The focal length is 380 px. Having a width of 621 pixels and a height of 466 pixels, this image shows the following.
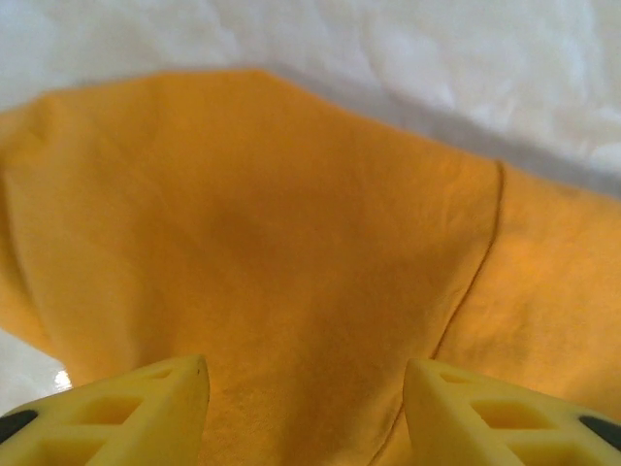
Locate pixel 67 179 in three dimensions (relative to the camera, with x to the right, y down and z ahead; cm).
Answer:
(-7.8, -1.9, 12.5)

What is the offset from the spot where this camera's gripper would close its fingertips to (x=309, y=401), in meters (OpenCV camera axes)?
(0.001, 0.022, 0.036)

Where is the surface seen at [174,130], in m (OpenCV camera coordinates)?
(-0.046, -0.037, 0.134)

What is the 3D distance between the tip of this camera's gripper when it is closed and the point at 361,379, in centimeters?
4.3

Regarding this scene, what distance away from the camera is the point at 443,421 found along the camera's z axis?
0.069 metres

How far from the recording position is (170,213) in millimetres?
132

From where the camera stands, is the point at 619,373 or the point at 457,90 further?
the point at 457,90

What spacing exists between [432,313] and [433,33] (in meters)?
0.113

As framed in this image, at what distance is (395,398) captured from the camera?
5.10 inches

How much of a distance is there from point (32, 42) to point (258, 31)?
3.06 inches

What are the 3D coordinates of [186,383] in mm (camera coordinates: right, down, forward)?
(-24, 30, 78)

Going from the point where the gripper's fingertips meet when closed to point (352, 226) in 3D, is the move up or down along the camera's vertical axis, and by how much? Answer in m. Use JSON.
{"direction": "up", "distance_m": 0.038}

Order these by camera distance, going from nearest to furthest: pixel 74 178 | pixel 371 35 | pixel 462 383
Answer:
pixel 462 383, pixel 74 178, pixel 371 35

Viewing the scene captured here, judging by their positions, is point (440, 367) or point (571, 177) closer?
point (440, 367)

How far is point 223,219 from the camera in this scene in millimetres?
134

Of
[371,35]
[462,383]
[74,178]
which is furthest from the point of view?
[371,35]

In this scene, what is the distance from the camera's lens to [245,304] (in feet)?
0.435

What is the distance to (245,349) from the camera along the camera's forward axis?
131 millimetres

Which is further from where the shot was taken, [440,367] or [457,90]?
[457,90]

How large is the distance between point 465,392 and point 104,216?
118mm

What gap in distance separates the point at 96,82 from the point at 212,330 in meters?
0.096

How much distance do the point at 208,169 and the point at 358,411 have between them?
98 millimetres

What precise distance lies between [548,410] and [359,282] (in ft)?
0.241

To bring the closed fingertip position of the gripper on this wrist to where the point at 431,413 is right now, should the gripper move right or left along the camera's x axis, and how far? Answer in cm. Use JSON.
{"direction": "right", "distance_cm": 2.5}

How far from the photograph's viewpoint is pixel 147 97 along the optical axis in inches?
5.24

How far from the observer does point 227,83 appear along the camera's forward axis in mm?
138

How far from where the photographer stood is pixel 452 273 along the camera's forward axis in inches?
5.13
